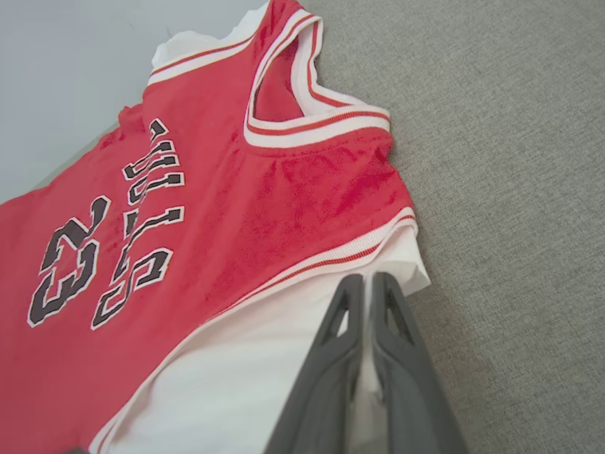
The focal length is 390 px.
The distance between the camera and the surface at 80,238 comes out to 335 millimeters.
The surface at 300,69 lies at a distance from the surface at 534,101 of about 164 millimeters.
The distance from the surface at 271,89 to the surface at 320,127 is 69 millimeters.
